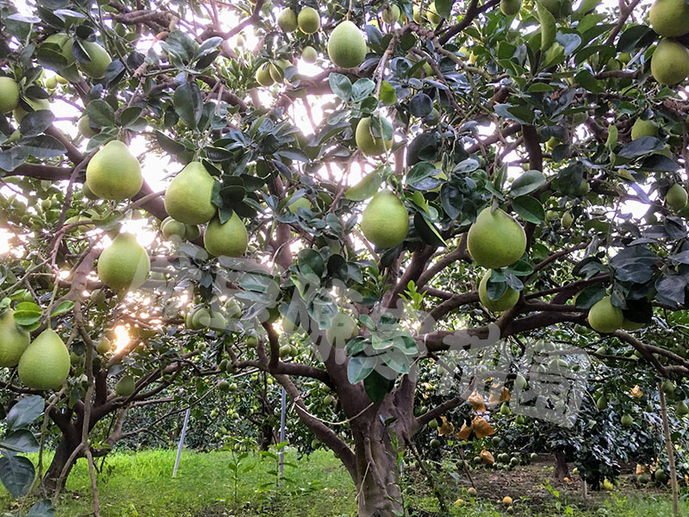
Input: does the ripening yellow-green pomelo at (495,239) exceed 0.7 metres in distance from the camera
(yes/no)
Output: yes
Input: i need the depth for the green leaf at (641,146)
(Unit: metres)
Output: 1.652 metres
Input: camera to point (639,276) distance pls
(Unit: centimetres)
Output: 175.3 centimetres
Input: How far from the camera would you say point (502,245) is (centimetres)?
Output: 152.7 centimetres
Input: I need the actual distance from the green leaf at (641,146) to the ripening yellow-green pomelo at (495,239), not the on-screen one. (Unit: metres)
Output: 0.501 metres
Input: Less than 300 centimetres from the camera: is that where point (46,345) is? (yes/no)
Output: yes
